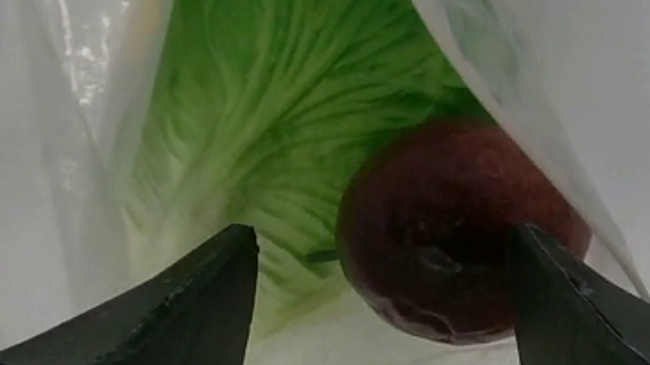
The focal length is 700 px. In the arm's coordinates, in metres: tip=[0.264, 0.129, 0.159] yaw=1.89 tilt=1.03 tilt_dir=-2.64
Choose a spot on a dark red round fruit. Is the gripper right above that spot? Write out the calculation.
Dark red round fruit: at (430, 212)
Going straight down, the gripper lands at: (405, 236)
Gap right in the image ≈ 0.006 m
Gap up in the image ≈ 0.006 m
Image right, in the arm's axes = (cos(yaw), sin(yaw)) = (cos(1.89), sin(1.89)) = (-0.314, 0.949)
Image up, in the arm's axes = (-sin(yaw), cos(yaw)) = (-0.949, -0.314)
Move = gap right × image right + gap up × image up = 0.006 × (-0.314, 0.949) + 0.006 × (-0.949, -0.314) = (-0.008, 0.004) m
Goal = tip + move = (0.264, 0.129) + (-0.008, 0.004) = (0.256, 0.133) m
Distance to move = √((-0.008)² + 0.004²) = 0.009 m
Lined up (within 0.02 m)? 0.009 < 0.02, so yes
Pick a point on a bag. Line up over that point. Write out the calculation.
Bag: at (13, 110)
Going straight down, the gripper lands at: (405, 236)
Gap right in the image ≈ -0.247 m
Gap up in the image ≈ 0.064 m
Image right, in the arm's axes = (cos(yaw), sin(yaw)) = (cos(1.89), sin(1.89)) = (-0.314, 0.949)
Image up, in the arm's axes = (-sin(yaw), cos(yaw)) = (-0.949, -0.314)
Move = gap right × image right + gap up × image up = -0.247 × (-0.314, 0.949) + 0.064 × (-0.949, -0.314) = (0.017, -0.254) m
Goal = tip + move = (0.264, 0.129) + (0.017, -0.254) = (0.281, -0.125) m
Distance to move = √(0.017² + (-0.254)²) = 0.255 m
Lined up already (within 0.02 m)? 0.255 ≥ 0.02, so no
